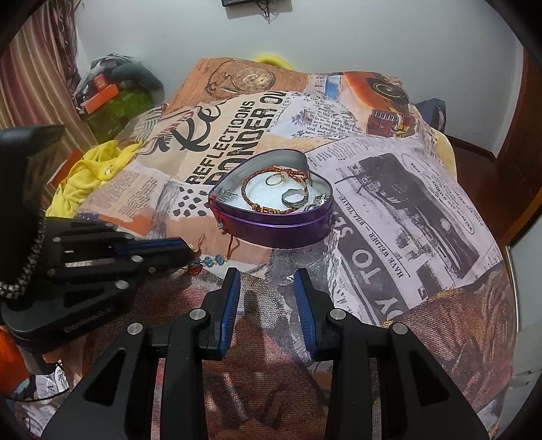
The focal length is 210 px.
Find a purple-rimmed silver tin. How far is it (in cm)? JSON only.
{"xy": [301, 228], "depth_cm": 14.6}
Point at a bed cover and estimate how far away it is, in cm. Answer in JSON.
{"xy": [409, 253], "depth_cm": 13.4}
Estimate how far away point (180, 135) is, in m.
0.308
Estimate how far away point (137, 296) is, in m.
0.141
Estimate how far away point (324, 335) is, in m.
0.070
